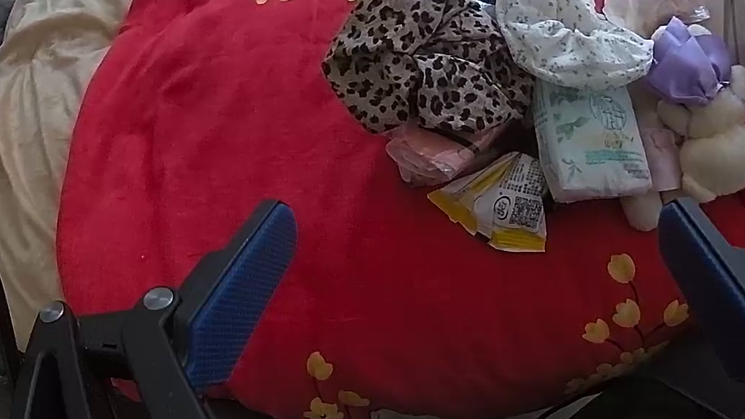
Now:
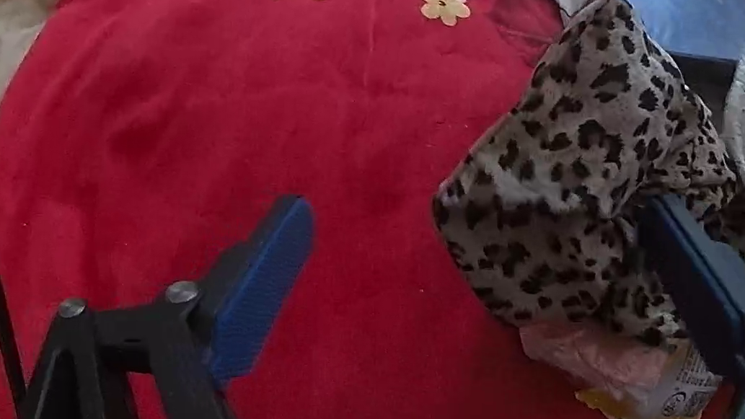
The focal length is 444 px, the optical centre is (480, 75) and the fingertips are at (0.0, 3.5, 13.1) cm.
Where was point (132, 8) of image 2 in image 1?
[171, 25]
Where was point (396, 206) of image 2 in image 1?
[329, 100]
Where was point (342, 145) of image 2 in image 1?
[299, 71]
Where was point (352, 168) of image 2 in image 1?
[304, 83]
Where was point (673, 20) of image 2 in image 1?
out of view
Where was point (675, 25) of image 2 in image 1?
out of view
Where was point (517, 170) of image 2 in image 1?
[354, 36]
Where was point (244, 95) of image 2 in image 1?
[243, 53]
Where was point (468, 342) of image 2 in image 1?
[367, 172]
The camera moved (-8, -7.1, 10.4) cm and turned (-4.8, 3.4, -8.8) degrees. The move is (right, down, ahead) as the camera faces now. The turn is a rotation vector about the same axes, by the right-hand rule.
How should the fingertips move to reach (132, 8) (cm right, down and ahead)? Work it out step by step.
Match in image 1: (171, 25)
Lens distortion: too large to triangulate
Depth ≈ 17.3 cm
Right of the camera ≈ -17.8 cm
Down from the camera ≈ -3.4 cm
Offset = (right, down, depth) - fingertips = (-17.8, -3.4, 17.3) - (0.0, 3.5, 13.1) = (-17.8, -6.9, 4.2) cm
Between the fingers? no
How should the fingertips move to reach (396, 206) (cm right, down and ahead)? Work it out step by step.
Match in image 1: (329, 100)
Lens distortion: small
Corrected for the turn = (329, 100) rotated by (4.8, -3.4, 8.8) degrees = (300, 37)
Shift in y = 37 - 206 = -169 px
Pixels from centre = 37 - 75 = -38 px
Depth = (focal length · move down - pixels from centre · move ahead) / shift = (444 · (-7.1) - (-38) · 10.4) / (-169) = (-3152.4 - (-395.2)) / (-169) = -2757.2 / (-169) = 16.3 cm
Right of the camera ≈ -3.2 cm
Down from the camera ≈ 5.0 cm
Offset = (right, down, depth) - fingertips = (-3.2, 5.0, 16.3) - (0.0, 3.5, 13.1) = (-3.2, 1.5, 3.2) cm
Between the fingers? no
